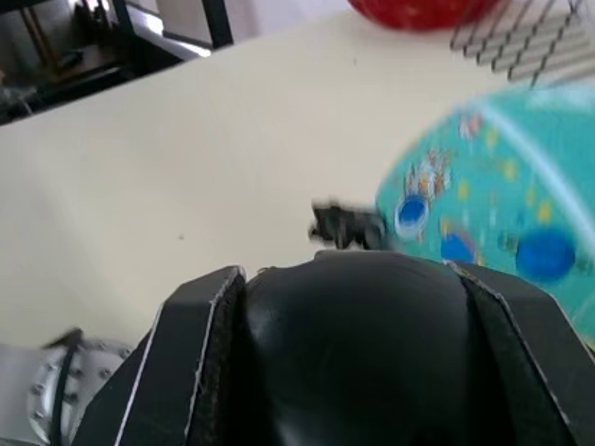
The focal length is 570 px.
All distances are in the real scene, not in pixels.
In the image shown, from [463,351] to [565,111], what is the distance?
0.202 metres

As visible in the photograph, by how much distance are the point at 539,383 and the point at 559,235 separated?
176 millimetres

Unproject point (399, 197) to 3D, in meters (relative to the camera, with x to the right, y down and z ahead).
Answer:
(0.047, -0.011, 0.264)

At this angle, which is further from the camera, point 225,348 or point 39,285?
point 39,285

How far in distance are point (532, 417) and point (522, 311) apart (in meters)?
0.014

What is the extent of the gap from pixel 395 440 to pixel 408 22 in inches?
30.86

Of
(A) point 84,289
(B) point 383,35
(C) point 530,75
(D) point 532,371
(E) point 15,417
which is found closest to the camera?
(D) point 532,371

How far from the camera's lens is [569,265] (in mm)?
219

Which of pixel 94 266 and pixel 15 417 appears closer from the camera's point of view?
pixel 15 417

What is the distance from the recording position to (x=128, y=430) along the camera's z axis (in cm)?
5.9

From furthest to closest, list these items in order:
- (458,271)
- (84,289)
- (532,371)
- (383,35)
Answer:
(383,35) → (84,289) → (458,271) → (532,371)

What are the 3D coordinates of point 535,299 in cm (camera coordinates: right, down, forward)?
(3.2, 1.0, 7.5)

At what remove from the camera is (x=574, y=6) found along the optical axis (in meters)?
0.744

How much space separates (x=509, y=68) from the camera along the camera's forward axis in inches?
25.62

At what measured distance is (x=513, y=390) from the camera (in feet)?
0.225

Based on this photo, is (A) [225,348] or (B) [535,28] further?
(B) [535,28]

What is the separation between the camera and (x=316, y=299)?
0.077 m

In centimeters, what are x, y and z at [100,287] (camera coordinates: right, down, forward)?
(-15.8, 5.1, 44.7)

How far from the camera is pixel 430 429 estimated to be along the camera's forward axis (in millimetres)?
66

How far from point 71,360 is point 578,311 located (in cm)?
21.7

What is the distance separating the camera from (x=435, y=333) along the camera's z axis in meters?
0.074

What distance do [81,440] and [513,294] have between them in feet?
0.189

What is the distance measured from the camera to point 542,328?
0.070 metres
